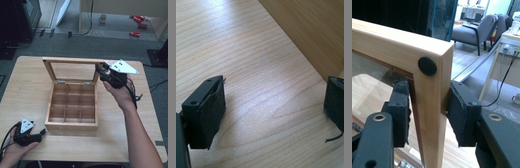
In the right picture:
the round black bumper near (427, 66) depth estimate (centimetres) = 7.5
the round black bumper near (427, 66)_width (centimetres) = 1.1
